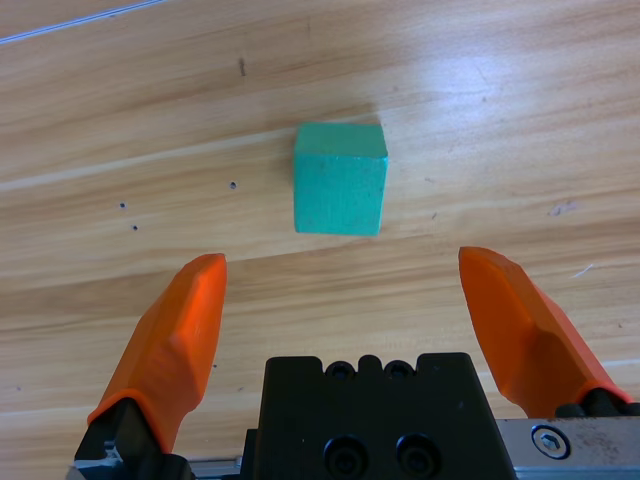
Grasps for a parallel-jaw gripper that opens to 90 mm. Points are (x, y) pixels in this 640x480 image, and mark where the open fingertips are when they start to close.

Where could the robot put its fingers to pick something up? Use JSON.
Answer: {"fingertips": [[277, 164], [400, 174]]}

